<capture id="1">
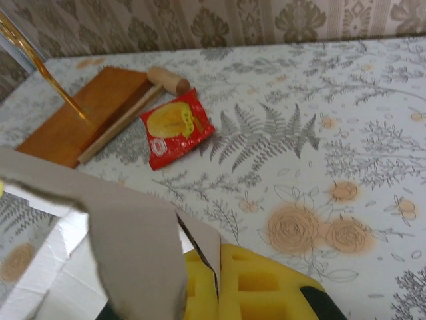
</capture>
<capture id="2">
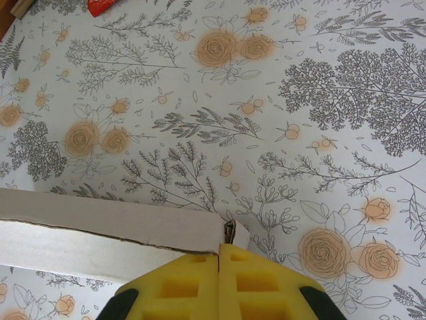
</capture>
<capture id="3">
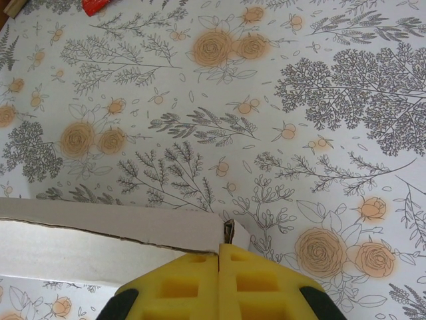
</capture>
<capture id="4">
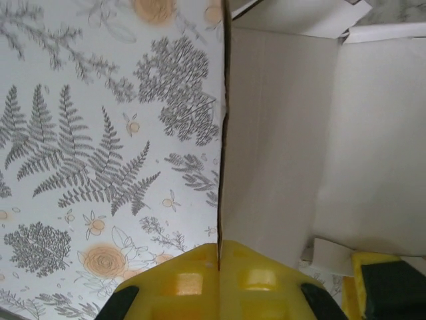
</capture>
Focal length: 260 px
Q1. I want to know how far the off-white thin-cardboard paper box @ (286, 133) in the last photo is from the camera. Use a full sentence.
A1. The off-white thin-cardboard paper box @ (286, 133) in the last photo lies at roughly 22.3 cm from the camera.

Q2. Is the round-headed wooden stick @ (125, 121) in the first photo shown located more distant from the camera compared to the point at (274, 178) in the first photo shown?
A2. Yes

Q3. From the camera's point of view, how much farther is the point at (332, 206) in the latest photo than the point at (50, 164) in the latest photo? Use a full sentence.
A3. The range offset of the point at (332, 206) in the latest photo beyond the point at (50, 164) in the latest photo is 3.7 cm.

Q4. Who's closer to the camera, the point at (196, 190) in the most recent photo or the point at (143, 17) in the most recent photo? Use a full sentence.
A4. The nearer to the camera, of the point at (196, 190) in the most recent photo and the point at (143, 17) in the most recent photo, is the point at (143, 17) in the most recent photo.

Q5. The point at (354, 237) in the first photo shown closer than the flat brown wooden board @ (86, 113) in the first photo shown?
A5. Yes

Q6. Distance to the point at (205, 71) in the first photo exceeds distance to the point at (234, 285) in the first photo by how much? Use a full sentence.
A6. Compared with the point at (234, 285) in the first photo, the point at (205, 71) in the first photo is farther from the lens by 32.6 cm.

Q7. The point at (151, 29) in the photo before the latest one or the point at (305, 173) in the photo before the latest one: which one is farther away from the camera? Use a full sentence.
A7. Of the point at (151, 29) in the photo before the latest one and the point at (305, 173) in the photo before the latest one, the one with the larger depth is the point at (151, 29) in the photo before the latest one.

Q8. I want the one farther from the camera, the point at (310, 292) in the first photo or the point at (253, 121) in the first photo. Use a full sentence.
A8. When the point at (310, 292) in the first photo and the point at (253, 121) in the first photo are compared by camera distance, the farther is the point at (253, 121) in the first photo.

